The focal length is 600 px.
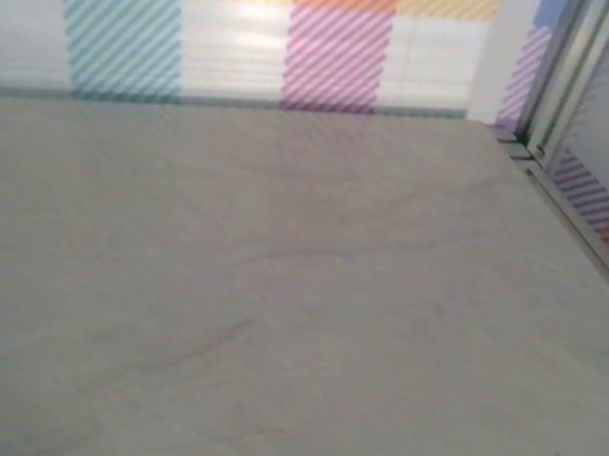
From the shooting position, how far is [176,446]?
0.250 meters

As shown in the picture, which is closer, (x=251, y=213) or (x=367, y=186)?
(x=251, y=213)

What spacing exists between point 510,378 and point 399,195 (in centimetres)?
16.7

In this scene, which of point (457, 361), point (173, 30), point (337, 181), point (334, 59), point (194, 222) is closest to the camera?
point (457, 361)

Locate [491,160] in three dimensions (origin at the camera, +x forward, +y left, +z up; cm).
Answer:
(50.2, -15.5, 5.5)

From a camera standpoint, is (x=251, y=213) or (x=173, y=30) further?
(x=173, y=30)

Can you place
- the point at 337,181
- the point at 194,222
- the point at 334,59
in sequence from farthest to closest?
the point at 334,59 → the point at 337,181 → the point at 194,222

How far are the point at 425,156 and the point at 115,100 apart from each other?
26.3 centimetres

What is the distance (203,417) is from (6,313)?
118mm

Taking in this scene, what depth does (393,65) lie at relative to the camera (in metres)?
0.540

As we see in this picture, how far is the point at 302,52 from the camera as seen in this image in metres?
0.515

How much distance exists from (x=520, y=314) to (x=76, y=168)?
0.303m

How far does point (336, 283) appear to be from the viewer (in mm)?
351

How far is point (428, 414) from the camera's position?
285 mm

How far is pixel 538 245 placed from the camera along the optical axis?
0.414 metres

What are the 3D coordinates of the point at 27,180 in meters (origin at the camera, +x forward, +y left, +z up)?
(0.384, 0.180, 0.031)

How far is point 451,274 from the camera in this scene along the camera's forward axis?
0.375 metres

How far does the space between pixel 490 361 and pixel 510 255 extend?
0.103m

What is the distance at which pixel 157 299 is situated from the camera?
0.318 meters

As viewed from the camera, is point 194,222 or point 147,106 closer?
point 194,222

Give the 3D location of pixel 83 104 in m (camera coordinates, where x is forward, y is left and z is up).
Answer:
(0.473, 0.175, 0.097)

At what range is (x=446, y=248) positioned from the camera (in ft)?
1.301

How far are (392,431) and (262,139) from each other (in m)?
0.268
